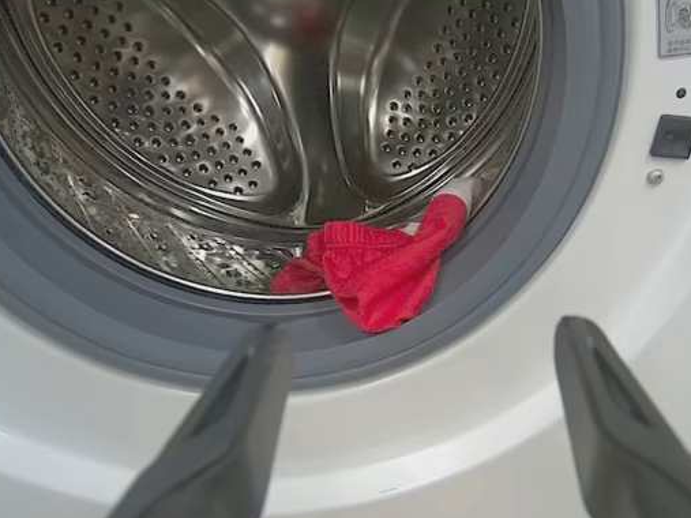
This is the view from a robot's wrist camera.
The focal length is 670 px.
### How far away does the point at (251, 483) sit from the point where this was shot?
8.8 cm

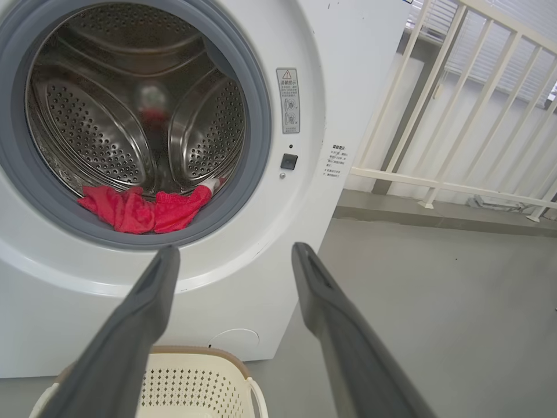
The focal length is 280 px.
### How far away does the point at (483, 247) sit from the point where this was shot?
170.1 cm

